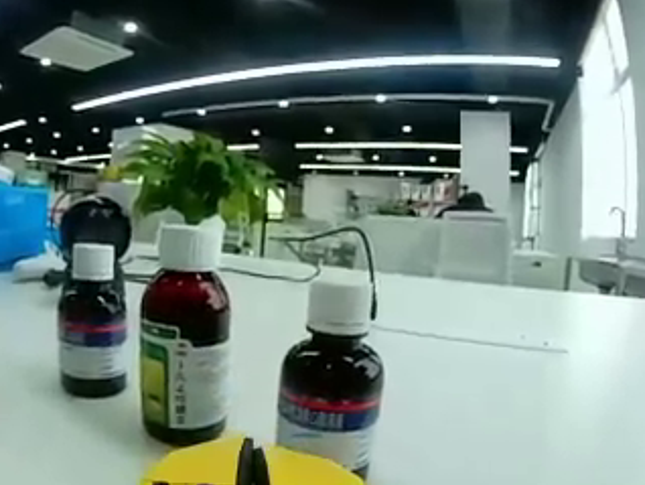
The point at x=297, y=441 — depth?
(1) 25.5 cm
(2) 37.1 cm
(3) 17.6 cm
3
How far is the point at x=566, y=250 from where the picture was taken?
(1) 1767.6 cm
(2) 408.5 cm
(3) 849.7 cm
2
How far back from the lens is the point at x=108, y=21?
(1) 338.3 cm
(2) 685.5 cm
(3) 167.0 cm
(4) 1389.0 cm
1
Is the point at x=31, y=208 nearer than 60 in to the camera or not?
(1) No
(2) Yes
2
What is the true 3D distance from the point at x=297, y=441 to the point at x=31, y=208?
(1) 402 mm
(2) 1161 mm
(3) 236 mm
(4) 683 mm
4
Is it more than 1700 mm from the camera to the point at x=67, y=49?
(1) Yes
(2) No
1
